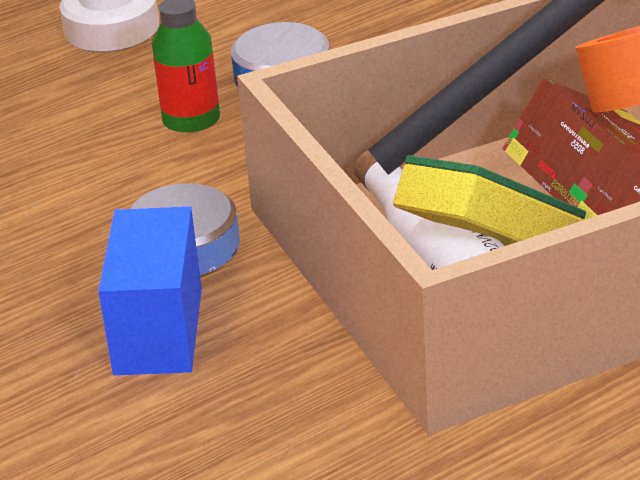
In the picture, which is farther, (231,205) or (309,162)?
(231,205)

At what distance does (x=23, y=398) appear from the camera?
3.938ft

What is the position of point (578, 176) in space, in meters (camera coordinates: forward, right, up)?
(1.245, 0.184, 0.045)

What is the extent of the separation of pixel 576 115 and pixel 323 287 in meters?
0.220

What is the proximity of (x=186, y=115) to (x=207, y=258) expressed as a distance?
0.683 ft

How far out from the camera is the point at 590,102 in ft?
4.157

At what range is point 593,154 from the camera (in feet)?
4.063

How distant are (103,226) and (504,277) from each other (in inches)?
15.37

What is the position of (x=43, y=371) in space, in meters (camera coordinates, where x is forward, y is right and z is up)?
(1.223, -0.193, -0.092)

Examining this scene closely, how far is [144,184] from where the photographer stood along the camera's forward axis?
1.409m

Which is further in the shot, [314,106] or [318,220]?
[314,106]

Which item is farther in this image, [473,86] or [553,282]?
[473,86]

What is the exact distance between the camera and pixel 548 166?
1.272m

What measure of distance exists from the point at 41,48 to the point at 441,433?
0.645m

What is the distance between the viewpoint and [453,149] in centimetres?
140.7

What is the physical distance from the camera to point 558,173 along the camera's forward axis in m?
1.262

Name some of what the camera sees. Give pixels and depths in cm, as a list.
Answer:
- block (151, 291): 117.1 cm
- sponge (479, 200): 116.0 cm

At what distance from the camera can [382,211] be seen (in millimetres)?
1350
